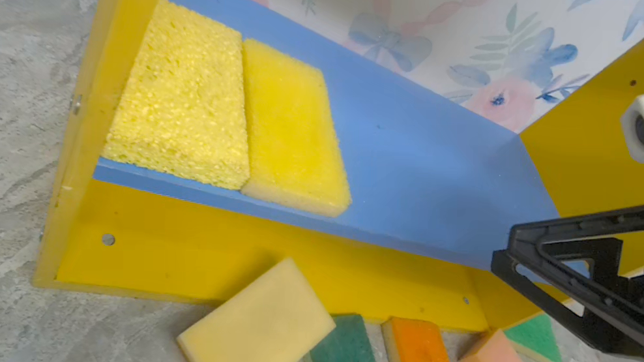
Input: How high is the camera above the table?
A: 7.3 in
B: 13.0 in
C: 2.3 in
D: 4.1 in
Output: B
